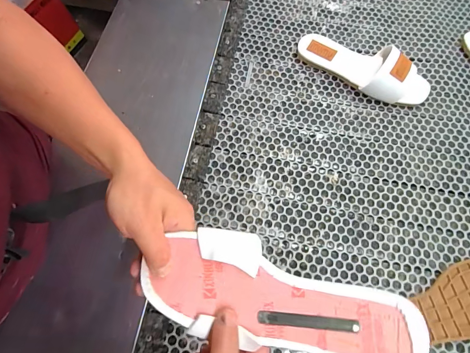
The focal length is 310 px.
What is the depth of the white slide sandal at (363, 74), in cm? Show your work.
Endpoints: (304, 35), (424, 100)
Actual span ≈ 26.2 cm
Span in pixels = sqrt((424 - 304)^2 + (100 - 35)^2) = 136 px
Depth = focal length * actual span / span in pixels = 310 * 26.2 / 136 = 59.7 cm
